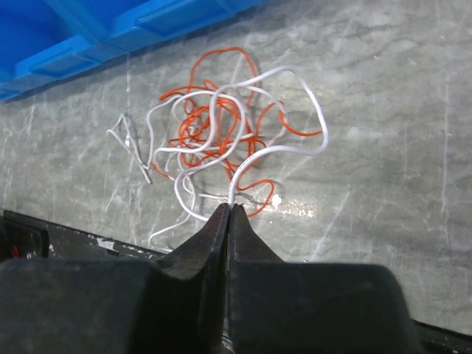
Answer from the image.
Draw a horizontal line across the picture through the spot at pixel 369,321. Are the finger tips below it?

No.

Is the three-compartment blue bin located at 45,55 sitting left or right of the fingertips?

Easy: left.

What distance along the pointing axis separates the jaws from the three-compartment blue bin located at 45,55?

Looks like 18.3 cm.

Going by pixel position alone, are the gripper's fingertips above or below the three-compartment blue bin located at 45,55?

The gripper's fingertips appear below the three-compartment blue bin located at 45,55 in the picture.

